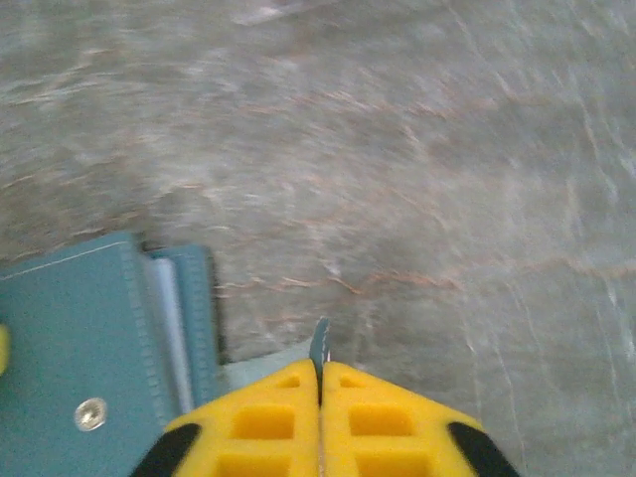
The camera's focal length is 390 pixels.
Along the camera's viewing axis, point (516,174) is 12.0 centimetres out.
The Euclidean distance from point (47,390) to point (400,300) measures 11.3 centimetres.
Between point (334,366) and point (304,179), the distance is 6.3 centimetres.
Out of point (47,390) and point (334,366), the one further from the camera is point (47,390).
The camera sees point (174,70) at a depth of 13.6 centimetres.
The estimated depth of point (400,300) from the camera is 12.1 centimetres.
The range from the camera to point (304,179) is 12.8 centimetres.
